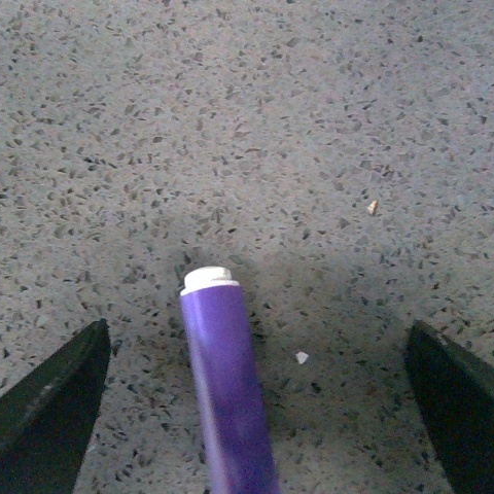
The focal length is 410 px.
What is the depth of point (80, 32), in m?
0.136
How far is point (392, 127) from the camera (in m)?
0.119
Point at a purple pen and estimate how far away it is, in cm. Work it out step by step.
Location: (238, 445)
Edges: (197, 388), (257, 378)
Size in the image = sqrt((257 - 197)**2 + (388 - 378)**2) = 61 px
Real size ~ 1.4 cm
Distance from the camera = focal length * real size / size in the image = 410 * 1.4 / 61 = 9.4 cm
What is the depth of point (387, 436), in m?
0.099
